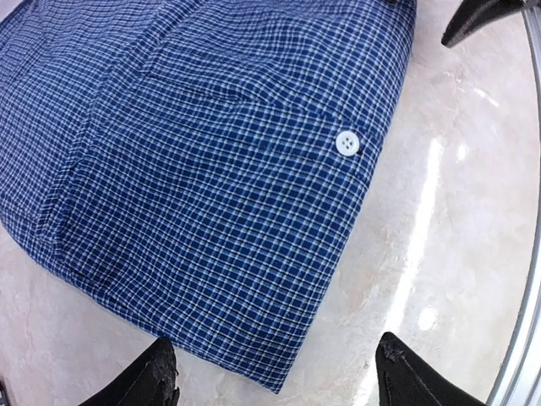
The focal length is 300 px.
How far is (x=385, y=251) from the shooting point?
170 millimetres

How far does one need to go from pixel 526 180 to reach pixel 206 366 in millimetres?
262

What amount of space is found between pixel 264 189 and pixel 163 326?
0.317ft

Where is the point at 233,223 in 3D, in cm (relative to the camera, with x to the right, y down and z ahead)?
(-2.0, 1.0, 15.5)

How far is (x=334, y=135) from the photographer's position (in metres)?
0.148

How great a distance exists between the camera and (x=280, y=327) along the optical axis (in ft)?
0.480

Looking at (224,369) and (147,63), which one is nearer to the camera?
(224,369)

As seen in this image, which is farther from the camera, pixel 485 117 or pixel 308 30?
pixel 485 117

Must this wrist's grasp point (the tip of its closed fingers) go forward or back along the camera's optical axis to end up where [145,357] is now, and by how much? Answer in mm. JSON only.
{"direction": "back", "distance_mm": 18}

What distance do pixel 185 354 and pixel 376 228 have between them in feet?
0.466

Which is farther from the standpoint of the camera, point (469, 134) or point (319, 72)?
point (469, 134)

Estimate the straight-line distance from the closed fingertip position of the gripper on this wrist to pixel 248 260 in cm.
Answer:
6.2

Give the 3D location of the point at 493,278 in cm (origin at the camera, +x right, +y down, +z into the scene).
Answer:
(15.0, 5.1, 15.9)

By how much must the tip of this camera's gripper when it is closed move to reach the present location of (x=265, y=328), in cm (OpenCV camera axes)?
(-0.5, 1.4, 5.2)

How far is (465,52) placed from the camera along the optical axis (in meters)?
0.192

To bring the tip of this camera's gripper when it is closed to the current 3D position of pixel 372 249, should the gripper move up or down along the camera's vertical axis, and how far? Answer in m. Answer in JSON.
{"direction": "up", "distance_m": 0.024}

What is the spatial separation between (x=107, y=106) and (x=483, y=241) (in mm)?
271

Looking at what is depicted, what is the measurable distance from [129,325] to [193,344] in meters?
0.056

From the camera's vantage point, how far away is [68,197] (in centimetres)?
16.6

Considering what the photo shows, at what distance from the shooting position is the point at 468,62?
0.190 m

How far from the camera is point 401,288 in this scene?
0.165m

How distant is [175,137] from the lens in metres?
0.165

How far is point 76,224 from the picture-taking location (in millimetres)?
164

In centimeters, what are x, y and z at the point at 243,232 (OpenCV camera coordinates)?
(-1.4, 1.5, 15.3)

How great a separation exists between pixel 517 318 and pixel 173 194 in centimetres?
24.9
